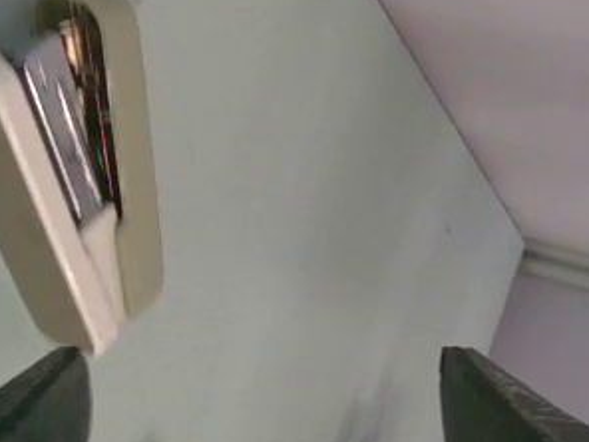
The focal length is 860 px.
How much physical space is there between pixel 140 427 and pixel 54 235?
134mm

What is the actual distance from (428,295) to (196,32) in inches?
13.66

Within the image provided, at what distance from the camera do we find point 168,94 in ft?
0.984

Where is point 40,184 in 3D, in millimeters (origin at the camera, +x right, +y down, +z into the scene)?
(-66, -9, 220)

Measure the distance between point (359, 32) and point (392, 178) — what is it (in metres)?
0.106

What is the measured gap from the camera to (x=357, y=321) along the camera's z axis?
504mm

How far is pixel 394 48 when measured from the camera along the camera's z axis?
17.70 inches

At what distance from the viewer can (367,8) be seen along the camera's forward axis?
16.21 inches

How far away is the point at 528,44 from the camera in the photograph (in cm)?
41.2

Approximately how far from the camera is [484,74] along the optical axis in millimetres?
464

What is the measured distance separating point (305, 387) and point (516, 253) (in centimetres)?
38.5

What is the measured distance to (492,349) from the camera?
84.1cm

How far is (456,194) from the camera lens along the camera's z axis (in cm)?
59.7

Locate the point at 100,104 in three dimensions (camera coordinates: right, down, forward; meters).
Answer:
(-0.053, -0.032, 0.235)

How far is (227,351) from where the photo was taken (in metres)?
0.381

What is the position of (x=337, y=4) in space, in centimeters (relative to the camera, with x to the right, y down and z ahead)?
(1.9, -9.5, 38.6)
